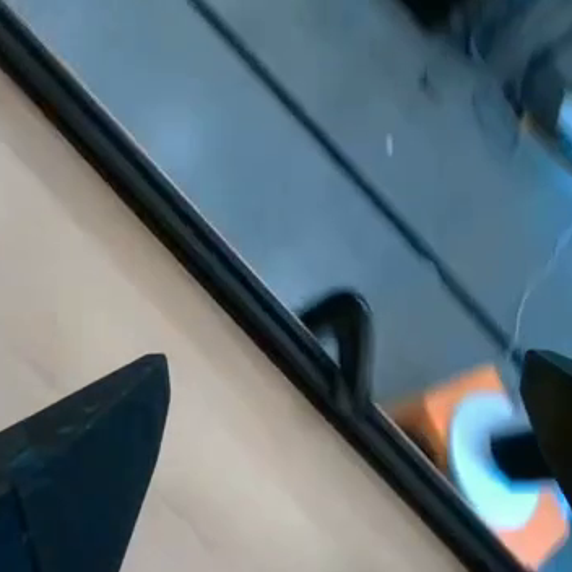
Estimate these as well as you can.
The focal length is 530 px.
[request] If the end effector wanted to touch the black frame rail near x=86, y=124, how should it shift along each of its own axes?
A: 13 centimeters to the left, 4 centimeters up and 23 centimeters forward
B: 13 centimeters to the right, 4 centimeters up and 23 centimeters forward
C: 13 centimeters to the left, 4 centimeters down and 23 centimeters forward
D: 13 centimeters to the right, 4 centimeters down and 23 centimeters forward
[reply] A
